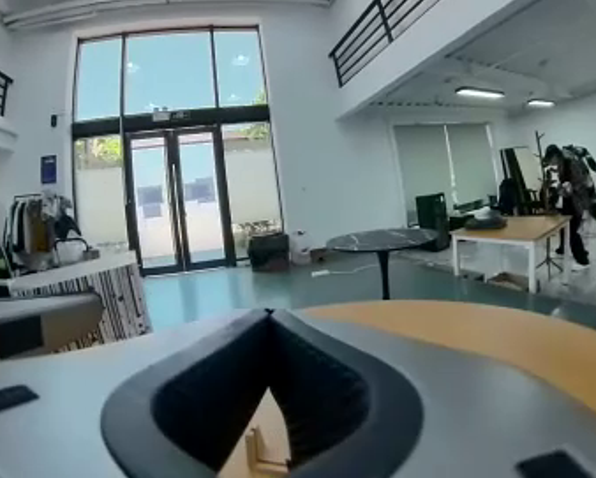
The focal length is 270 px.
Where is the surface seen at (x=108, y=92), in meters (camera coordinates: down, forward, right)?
(-2.256, 3.217, -3.059)

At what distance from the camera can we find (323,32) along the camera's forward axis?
12.761ft

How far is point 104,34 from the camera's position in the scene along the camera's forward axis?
2.97 meters

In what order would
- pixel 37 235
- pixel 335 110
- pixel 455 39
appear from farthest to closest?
pixel 335 110 → pixel 37 235 → pixel 455 39

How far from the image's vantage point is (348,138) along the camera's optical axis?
14.122 feet

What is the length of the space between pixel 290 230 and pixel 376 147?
2.15 m

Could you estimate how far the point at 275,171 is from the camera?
416.2cm

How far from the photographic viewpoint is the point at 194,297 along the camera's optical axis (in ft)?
10.07

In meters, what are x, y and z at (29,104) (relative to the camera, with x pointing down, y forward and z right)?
(-1.921, 2.629, -4.269)

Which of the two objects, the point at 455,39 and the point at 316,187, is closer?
the point at 455,39

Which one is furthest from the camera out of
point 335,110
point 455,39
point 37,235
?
point 335,110

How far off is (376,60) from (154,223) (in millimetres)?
3959

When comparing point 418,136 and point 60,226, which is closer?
point 60,226

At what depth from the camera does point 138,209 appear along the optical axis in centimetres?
368.1

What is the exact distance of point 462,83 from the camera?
3396 millimetres

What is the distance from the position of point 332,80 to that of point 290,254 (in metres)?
3.06

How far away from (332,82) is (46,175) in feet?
16.23

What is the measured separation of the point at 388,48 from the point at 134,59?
156.43 inches

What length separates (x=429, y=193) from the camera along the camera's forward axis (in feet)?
16.39

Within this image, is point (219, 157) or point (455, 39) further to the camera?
point (219, 157)

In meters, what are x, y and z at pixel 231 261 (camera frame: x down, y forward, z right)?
(0.381, 4.184, -1.040)

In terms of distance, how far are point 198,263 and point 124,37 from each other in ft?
13.44

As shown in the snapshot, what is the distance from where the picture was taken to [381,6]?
251.8 cm
